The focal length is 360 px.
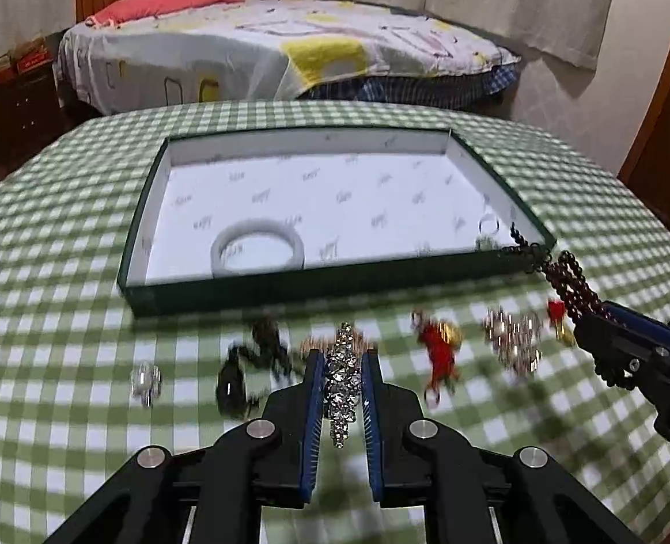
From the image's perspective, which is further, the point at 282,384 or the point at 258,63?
the point at 258,63

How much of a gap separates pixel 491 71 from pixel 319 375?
61.99 inches

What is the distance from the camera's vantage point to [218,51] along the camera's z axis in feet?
1.990

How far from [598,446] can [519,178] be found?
33.8 centimetres

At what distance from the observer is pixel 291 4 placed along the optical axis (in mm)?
1436

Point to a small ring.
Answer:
[488, 225]

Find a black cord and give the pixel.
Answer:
(230, 384)

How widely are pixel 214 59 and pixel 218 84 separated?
0.192 ft

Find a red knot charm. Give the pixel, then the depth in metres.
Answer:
[436,346], 0.210 metres

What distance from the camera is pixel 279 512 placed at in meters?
0.142

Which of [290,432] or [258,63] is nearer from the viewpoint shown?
[290,432]

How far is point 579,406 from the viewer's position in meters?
0.188

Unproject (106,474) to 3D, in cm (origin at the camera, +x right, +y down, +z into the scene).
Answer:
(-12.3, 10.8, 13.9)

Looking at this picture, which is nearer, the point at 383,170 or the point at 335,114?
the point at 383,170

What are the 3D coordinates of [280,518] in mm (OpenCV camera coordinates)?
(-27, 119, 140)

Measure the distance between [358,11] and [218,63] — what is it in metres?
1.098

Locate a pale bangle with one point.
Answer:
(257, 251)

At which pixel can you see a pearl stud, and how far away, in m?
(146, 380), 0.178 m

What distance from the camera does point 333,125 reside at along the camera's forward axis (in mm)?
364

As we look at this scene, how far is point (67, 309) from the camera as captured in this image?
20.8 cm

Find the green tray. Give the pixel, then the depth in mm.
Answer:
(332, 285), 229 mm

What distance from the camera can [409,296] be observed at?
247 millimetres

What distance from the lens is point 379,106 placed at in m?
0.564
